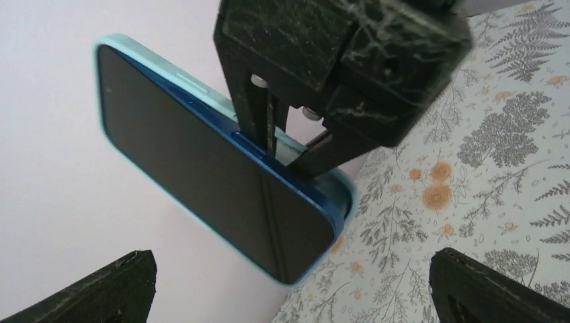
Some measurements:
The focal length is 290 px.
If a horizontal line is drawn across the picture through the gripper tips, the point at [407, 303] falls below it.
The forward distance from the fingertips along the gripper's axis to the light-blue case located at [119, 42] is 7.4cm.
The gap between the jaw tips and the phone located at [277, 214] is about 3.6cm.
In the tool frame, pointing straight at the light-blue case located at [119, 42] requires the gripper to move up.
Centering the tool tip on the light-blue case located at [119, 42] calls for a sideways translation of 8.1cm left.
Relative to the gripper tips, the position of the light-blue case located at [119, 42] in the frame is higher.
